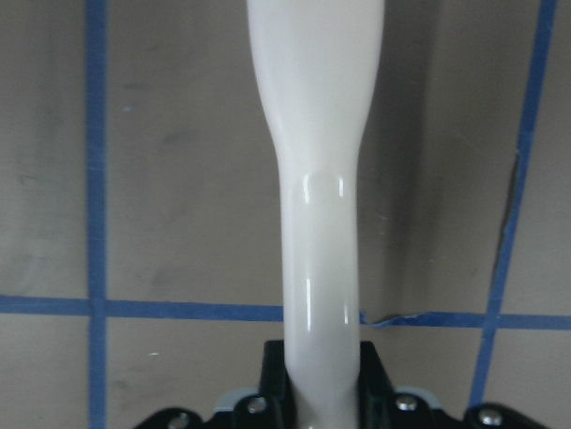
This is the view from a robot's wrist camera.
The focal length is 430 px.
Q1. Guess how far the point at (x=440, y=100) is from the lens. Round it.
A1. By my estimate, the point at (x=440, y=100) is 24cm from the camera.

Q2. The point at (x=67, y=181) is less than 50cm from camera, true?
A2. yes

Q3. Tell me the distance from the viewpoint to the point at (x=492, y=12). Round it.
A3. The depth of the point at (x=492, y=12) is 23cm.

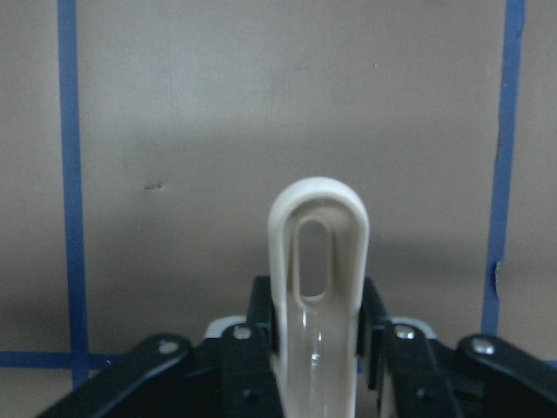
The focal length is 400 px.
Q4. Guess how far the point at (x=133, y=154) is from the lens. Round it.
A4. By my estimate, the point at (x=133, y=154) is 22cm from the camera.

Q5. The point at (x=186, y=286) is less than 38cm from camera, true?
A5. yes

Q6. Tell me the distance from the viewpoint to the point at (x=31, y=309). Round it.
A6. The depth of the point at (x=31, y=309) is 23cm.

